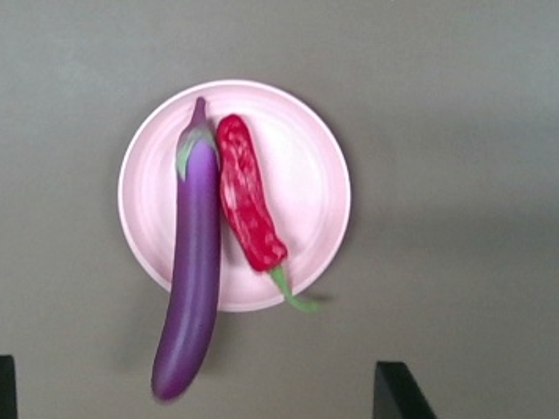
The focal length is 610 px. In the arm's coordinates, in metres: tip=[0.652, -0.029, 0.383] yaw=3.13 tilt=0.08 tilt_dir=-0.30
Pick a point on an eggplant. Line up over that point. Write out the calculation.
Eggplant: pixel (192, 308)
Where the gripper would land: (253, 214)
Error right in the image ≈ -0.050 m
Error up in the image ≈ -0.072 m
Image right, in the arm's axes = (cos(yaw), sin(yaw)) = (cos(3.13), sin(3.13)) = (-1.000, 0.012)
Image up, in the arm's axes = (-sin(yaw), cos(yaw)) = (-0.012, -1.000)
Move = error right × image right + error up × image up = -0.050 × (-1.000, 0.012) + (-0.072) × (-0.012, -1.000) = (0.051, 0.071) m
Target = tip + move = (0.652, -0.029) + (0.051, 0.071) = (0.703, 0.042) m
Distance to move = √(0.051² + 0.071²) = 0.087 m
Lined up already (within 0.02 m)? 0.087 ≥ 0.02, so no
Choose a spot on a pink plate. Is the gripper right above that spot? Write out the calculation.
Pink plate: pixel (308, 184)
Where the gripper would land: (253, 214)
Error right in the image ≈ 0.047 m
Error up in the image ≈ 0.022 m
Image right, in the arm's axes = (cos(yaw), sin(yaw)) = (cos(3.13), sin(3.13)) = (-1.000, 0.012)
Image up, in the arm's axes = (-sin(yaw), cos(yaw)) = (-0.012, -1.000)
Move = error right × image right + error up × image up = 0.047 × (-1.000, 0.012) + 0.022 × (-0.012, -1.000) = (-0.047, -0.021) m
Target = tip + move = (0.652, -0.029) + (-0.047, -0.021) = (0.605, -0.050) m
Distance to move = √((-0.047)² + (-0.021)²) = 0.051 m
Lined up (within 0.02 m)? 0.051 ≥ 0.02, so no
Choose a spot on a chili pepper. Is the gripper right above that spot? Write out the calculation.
Chili pepper: pixel (241, 187)
Where the gripper would land: (253, 214)
Error right in the image ≈ -0.010 m
Error up in the image ≈ 0.023 m
Image right, in the arm's axes = (cos(yaw), sin(yaw)) = (cos(3.13), sin(3.13)) = (-1.000, 0.012)
Image up, in the arm's axes = (-sin(yaw), cos(yaw)) = (-0.012, -1.000)
Move = error right × image right + error up × image up = -0.010 × (-1.000, 0.012) + 0.023 × (-0.012, -1.000) = (0.010, -0.023) m
Target = tip + move = (0.652, -0.029) + (0.010, -0.023) = (0.662, -0.052) m
Distance to move = √(0.010² + (-0.023)²) = 0.025 m
Lined up (within 0.02 m)? 0.025 ≥ 0.02, so no
